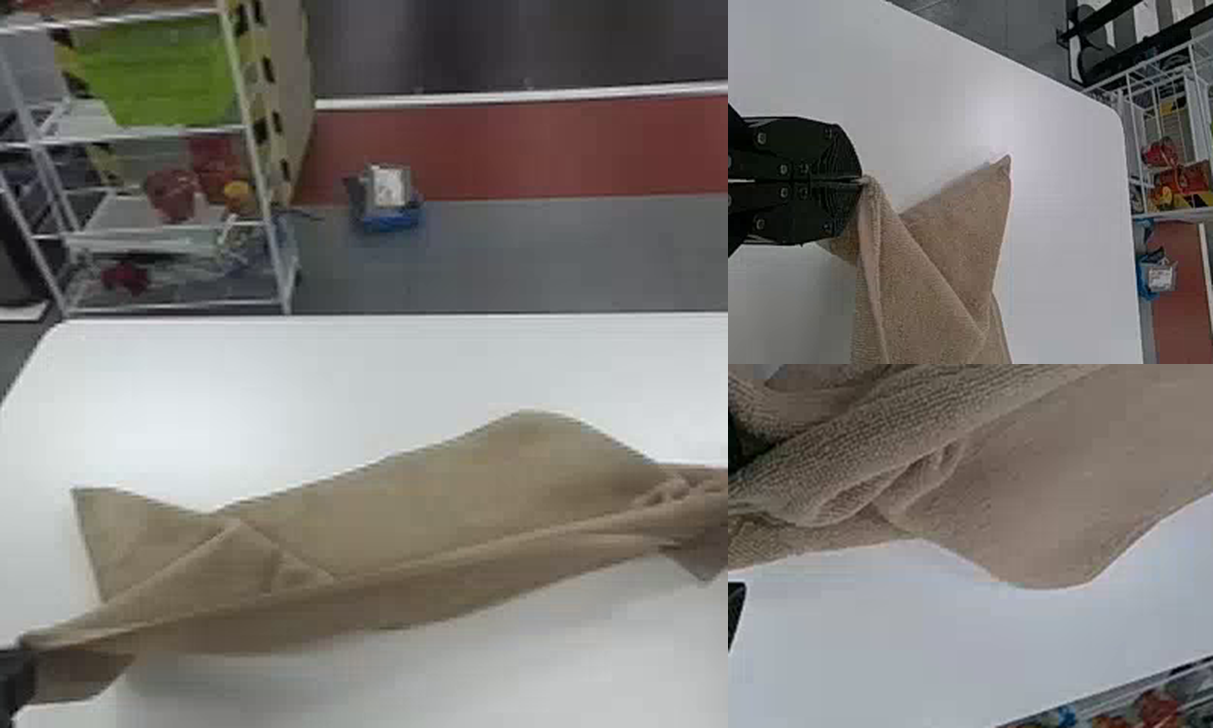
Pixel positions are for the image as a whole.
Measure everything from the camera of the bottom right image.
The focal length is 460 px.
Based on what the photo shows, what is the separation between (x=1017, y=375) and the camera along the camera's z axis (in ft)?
0.700

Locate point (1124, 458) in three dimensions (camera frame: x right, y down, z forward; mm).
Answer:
(93, -54, 295)

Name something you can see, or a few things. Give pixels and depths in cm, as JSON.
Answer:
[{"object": "towel", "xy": [872, 477], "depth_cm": 20.8}]

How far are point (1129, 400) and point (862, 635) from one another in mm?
214

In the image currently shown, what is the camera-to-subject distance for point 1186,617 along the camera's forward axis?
451 millimetres

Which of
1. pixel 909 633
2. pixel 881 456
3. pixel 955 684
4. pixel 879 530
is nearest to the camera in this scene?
pixel 881 456

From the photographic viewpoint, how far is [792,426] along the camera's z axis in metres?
0.190

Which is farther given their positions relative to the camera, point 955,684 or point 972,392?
point 955,684

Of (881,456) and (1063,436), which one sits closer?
(881,456)

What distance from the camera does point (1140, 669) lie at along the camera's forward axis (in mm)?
476

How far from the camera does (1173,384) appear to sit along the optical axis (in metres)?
0.280

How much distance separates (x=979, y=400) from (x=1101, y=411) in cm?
9.3

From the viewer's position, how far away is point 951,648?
0.338 metres

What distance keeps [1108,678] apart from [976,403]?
33.9cm

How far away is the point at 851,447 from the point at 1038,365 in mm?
96

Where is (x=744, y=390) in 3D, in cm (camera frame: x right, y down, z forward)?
(-9.1, -6.3, 17.2)

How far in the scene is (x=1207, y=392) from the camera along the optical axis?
29.3 centimetres

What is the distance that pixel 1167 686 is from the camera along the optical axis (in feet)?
7.651
